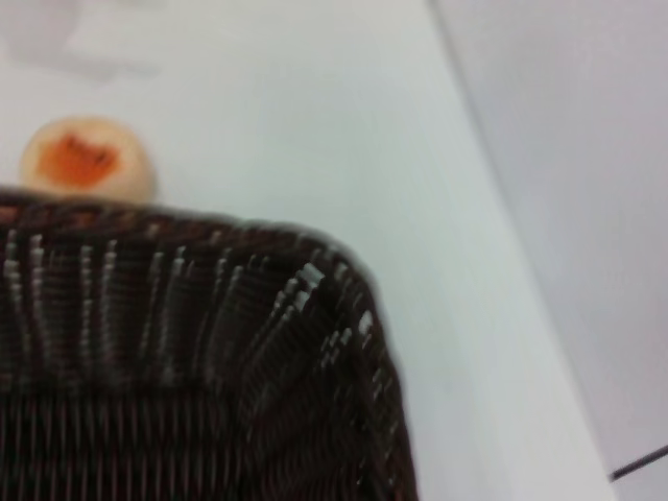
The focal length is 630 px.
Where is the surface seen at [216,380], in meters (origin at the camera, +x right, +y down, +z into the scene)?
(-0.063, 0.065, 0.322)

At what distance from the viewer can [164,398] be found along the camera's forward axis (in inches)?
12.36

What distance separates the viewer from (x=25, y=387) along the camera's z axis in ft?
0.973

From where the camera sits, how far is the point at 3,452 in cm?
28.3

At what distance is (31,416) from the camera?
294 millimetres

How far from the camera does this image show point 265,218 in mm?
388

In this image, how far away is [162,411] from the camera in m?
0.311

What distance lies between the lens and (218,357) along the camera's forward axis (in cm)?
31.6

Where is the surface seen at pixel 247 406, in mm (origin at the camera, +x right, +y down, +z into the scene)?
(-47, 78, 319)

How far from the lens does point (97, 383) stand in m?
0.306

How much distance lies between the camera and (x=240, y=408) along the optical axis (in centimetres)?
32.1

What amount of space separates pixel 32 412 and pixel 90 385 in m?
0.027

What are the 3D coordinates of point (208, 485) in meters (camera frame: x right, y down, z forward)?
(-0.062, 0.110, 0.299)
